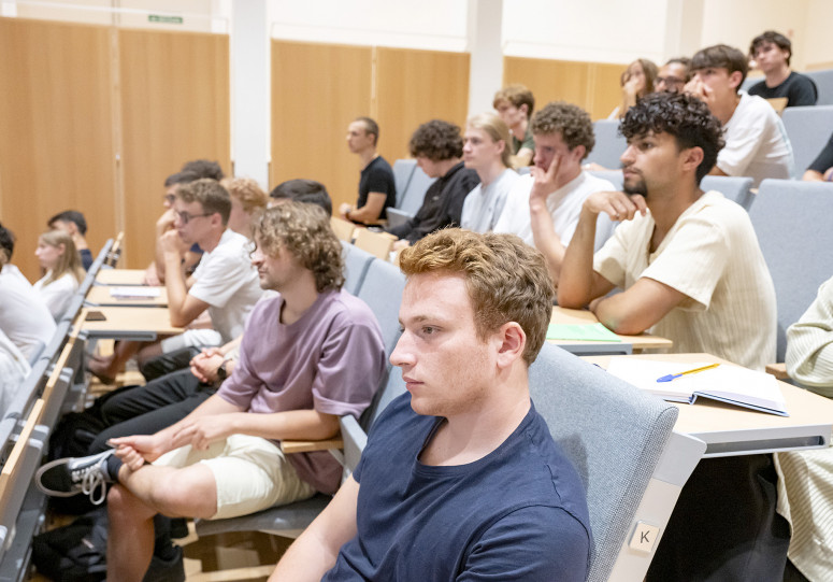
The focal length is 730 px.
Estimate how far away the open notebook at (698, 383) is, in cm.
134.3
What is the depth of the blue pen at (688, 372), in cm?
140.8
